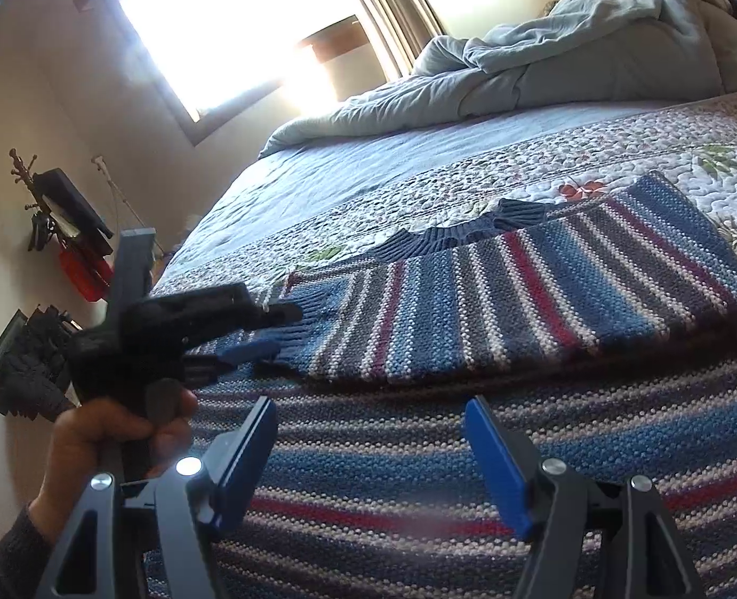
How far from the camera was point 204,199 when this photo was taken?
7.021 feet

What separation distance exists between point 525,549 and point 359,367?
0.514 feet

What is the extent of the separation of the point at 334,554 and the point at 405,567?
1.63 inches

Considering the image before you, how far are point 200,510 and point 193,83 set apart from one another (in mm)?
2455

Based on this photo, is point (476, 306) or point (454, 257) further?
point (454, 257)

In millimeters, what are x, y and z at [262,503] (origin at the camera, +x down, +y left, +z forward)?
(136, 73, 180)

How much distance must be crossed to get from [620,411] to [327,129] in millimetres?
1147

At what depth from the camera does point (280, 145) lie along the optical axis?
51.10 inches

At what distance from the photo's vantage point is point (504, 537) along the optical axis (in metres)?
0.110

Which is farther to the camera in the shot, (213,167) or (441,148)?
(213,167)

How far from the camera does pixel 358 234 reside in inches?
17.96

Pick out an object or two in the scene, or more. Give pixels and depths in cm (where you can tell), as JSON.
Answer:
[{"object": "sunlit window", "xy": [243, 35]}, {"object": "floral quilt", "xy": [638, 142]}, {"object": "rumpled grey duvet", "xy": [558, 67], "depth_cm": 45.8}]

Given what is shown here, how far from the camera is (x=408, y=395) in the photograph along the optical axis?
0.667 feet

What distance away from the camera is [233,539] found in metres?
0.167

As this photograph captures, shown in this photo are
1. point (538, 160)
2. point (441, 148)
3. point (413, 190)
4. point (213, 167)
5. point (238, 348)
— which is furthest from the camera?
point (213, 167)

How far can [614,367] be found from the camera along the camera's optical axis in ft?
0.469

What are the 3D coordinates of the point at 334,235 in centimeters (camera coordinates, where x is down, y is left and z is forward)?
(-9.9, 5.2, 50.0)

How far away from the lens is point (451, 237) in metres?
0.316
